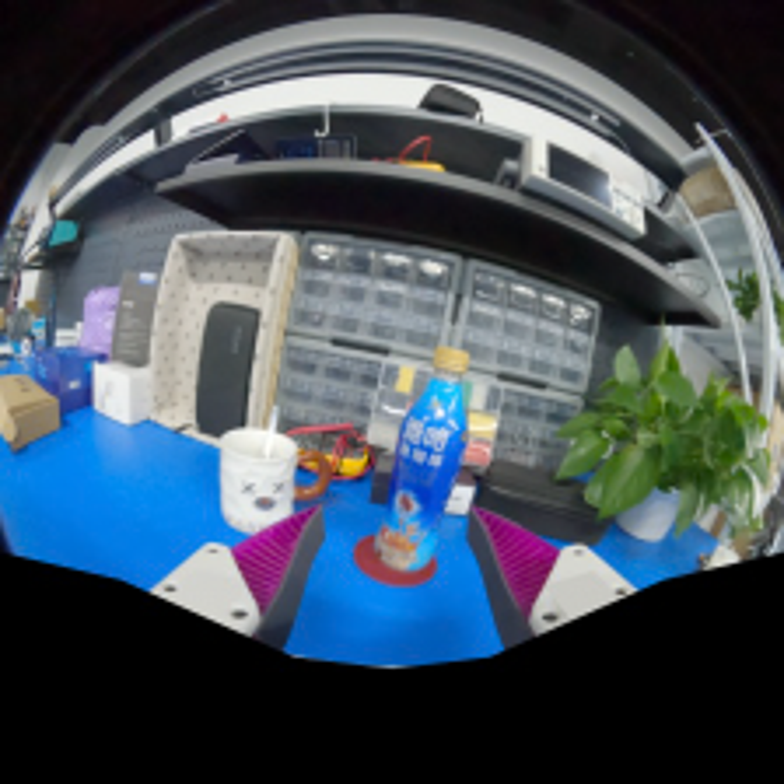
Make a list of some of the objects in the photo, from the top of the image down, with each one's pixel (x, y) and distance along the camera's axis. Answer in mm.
- clear plastic drawer cabinet: [386, 295], 490 mm
- clear plastic drawer cabinet: [512, 323], 491 mm
- black speaker: [229, 334], 412 mm
- clear plastic drawer cabinet: [316, 383], 516 mm
- blue plastic bottle: [432, 439], 237 mm
- white mug: [257, 491], 253 mm
- red round coaster: [365, 558], 282 mm

